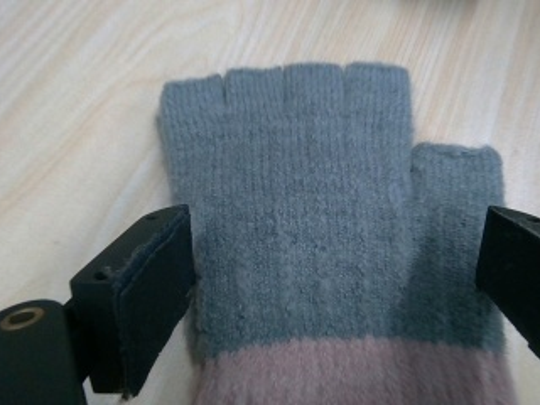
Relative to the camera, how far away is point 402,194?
119 millimetres

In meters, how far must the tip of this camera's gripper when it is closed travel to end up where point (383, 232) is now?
0.016

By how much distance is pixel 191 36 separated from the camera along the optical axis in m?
0.168

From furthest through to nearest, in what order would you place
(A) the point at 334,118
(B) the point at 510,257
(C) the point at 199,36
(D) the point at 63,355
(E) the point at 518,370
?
1. (C) the point at 199,36
2. (A) the point at 334,118
3. (E) the point at 518,370
4. (B) the point at 510,257
5. (D) the point at 63,355

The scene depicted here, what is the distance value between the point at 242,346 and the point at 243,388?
0.010m

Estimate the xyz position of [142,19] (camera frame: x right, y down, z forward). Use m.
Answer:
(-0.057, -0.083, 0.171)

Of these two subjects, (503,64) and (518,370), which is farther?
(503,64)

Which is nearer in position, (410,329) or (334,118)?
(410,329)

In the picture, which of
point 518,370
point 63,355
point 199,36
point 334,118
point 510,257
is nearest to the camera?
point 63,355

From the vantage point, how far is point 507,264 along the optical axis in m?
0.084

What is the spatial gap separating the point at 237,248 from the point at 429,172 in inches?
2.80

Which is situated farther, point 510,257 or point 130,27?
point 130,27

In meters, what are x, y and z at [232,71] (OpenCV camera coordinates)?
(-0.014, -0.050, 0.143)

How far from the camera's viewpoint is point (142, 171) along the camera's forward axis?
14.5 cm

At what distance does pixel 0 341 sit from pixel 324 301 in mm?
72

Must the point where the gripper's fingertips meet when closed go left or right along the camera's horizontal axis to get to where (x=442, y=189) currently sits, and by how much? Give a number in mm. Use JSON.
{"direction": "right", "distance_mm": 39}

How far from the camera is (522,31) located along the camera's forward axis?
0.165 m

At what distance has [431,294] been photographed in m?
0.104

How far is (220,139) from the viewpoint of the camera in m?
0.129

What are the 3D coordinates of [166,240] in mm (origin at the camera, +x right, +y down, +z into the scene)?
(-23, 8, 84)

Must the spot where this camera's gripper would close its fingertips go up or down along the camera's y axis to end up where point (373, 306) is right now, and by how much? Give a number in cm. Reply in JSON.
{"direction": "down", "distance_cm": 2.2}

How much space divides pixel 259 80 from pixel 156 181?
5.5 centimetres

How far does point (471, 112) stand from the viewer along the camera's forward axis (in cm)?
15.1

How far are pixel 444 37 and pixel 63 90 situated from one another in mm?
170

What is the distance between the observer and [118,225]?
13.7 cm

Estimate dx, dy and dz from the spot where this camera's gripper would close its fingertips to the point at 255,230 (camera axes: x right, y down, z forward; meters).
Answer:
(-0.024, 0.001, 0.001)

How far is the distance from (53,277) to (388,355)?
0.113 m
